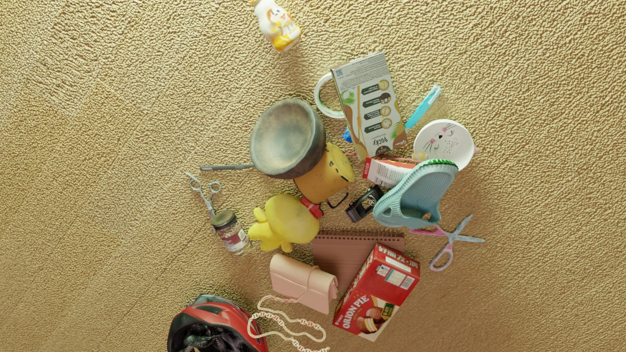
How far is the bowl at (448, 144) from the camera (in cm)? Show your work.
Opposite edges: (417, 134), (475, 152)
Actual size parallel to the image plane: about 11.9 cm
Size in the image = sqrt((475 - 417)^2 + (152 - 134)^2) = 61 px
Focal length: about 530 px
Depth = focal length * actual size / size in the image = 530 * 11.9 / 61 = 103.4 cm
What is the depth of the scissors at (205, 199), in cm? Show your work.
Opposite edges: (184, 171), (213, 217)
Actual size parallel to the image plane: about 12.5 cm
Size in the image = sqrt((213 - 184)^2 + (217 - 171)^2) = 54 px
Depth = focal length * actual size / size in the image = 530 * 12.5 / 54 = 122.7 cm
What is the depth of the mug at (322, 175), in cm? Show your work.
Opposite edges: (346, 155), (306, 199)
Actual size parallel to the image plane: about 12.3 cm
Size in the image = sqrt((346 - 306)^2 + (199 - 155)^2) = 59 px
Depth = focal length * actual size / size in the image = 530 * 12.3 / 59 = 110.5 cm
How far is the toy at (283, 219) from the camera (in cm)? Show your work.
Opposite edges: (259, 247), (304, 205)
Actual size parallel to the image plane: about 13.7 cm
Size in the image = sqrt((304 - 259)^2 + (247 - 205)^2) = 62 px
Depth = focal length * actual size / size in the image = 530 * 13.7 / 62 = 117.1 cm
